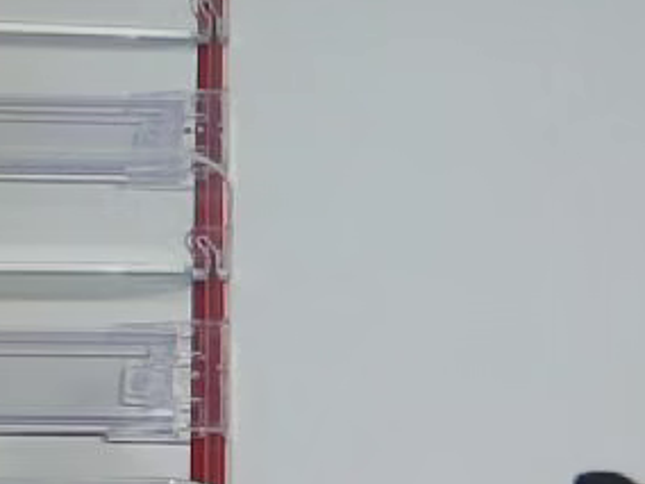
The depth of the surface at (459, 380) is 346mm.
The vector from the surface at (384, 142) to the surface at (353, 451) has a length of 130mm.
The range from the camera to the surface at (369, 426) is 332mm.
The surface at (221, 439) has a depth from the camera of 324mm.
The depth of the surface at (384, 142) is 409mm.
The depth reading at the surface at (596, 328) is 364mm.
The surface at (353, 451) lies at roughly 326mm from the camera.
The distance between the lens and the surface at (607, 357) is 357mm.
